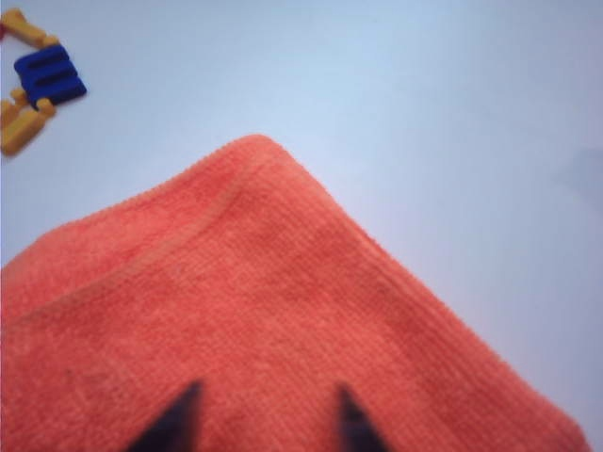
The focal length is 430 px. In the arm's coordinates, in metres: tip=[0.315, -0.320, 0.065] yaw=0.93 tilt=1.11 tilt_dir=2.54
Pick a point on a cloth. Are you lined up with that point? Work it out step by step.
Cloth: pixel (263, 311)
Spot straight below the gripper: (281, 422)
Gap right in the picture ~ -0.008 m
Gap up in the picture ~ 0.032 m
Picture right, in the arm's axes = (cos(yaw), sin(yaw)) = (cos(0.93), sin(0.93)) = (0.598, 0.802)
Picture up, in the arm's axes = (-sin(yaw), cos(yaw)) = (-0.802, 0.598)
Move = gap right * picture right + gap up * picture up = -0.008 * (0.598, 0.802) + 0.032 * (-0.802, 0.598) = (-0.030, 0.013) m
Goal = tip + move = (0.315, -0.320) + (-0.030, 0.013) = (0.285, -0.307) m
Distance to move = sqrt((-0.030)**2 + 0.013**2) = 0.033 m
Lined up (within 0.02 m)? 0.033 >= 0.02, so no
